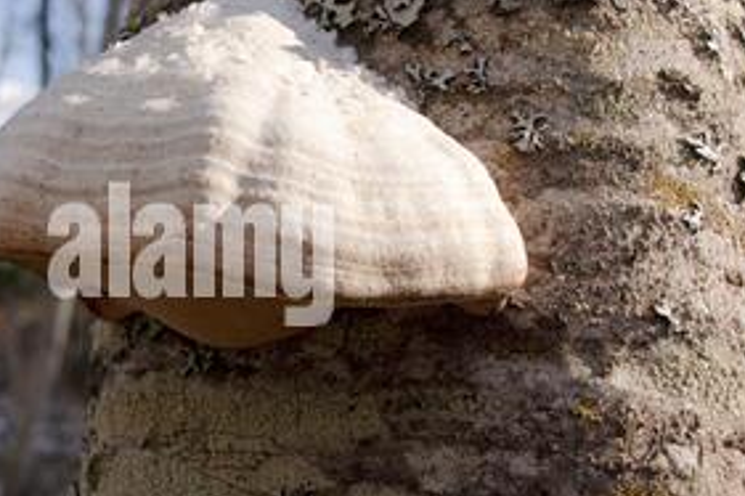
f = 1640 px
How far is the mushroom cap from me, looking through this camera? Give it in inches. Round it.
18 inches
